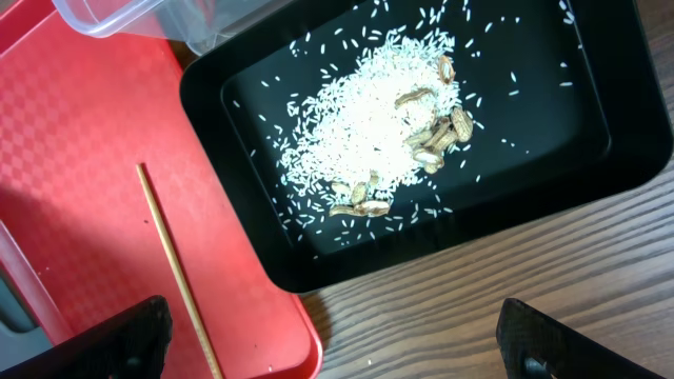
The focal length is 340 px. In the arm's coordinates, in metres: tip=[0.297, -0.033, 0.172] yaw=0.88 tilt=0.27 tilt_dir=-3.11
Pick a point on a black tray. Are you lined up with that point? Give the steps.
Black tray: pixel (588, 132)
Going straight down, the gripper lands at: (376, 182)
Error right in the picture ≈ 0.142 m
Error up in the picture ≈ 0.041 m
Picture right, in the arm's axes = (cos(yaw), sin(yaw)) = (cos(0.88), sin(0.88)) = (0.637, 0.771)
Picture up, in the arm's axes = (-sin(yaw), cos(yaw)) = (-0.771, 0.637)
Move = error right * picture right + error up * picture up = 0.142 * (0.637, 0.771) + 0.041 * (-0.771, 0.637) = (0.059, 0.136) m
New position = tip + move = (0.297, -0.033) + (0.059, 0.136) = (0.356, 0.103) m
Length of the move = sqrt(0.059^2 + 0.136^2) = 0.148 m
Lined up (within 0.02 m)? 0.148 >= 0.02, so no
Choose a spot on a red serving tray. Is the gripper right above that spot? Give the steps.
Red serving tray: pixel (95, 120)
Going straight down, the gripper lands at: (376, 182)
Error right in the picture ≈ -0.256 m
Error up in the picture ≈ 0.046 m
Picture right, in the arm's axes = (cos(yaw), sin(yaw)) = (cos(0.88), sin(0.88)) = (0.637, 0.771)
Picture up, in the arm's axes = (-sin(yaw), cos(yaw)) = (-0.771, 0.637)
Move = error right * picture right + error up * picture up = -0.256 * (0.637, 0.771) + 0.046 * (-0.771, 0.637) = (-0.199, -0.168) m
New position = tip + move = (0.297, -0.033) + (-0.199, -0.168) = (0.098, -0.201) m
Length of the move = sqrt((-0.199)^2 + (-0.168)^2) = 0.260 m
Lined up (within 0.02 m)? 0.260 >= 0.02, so no
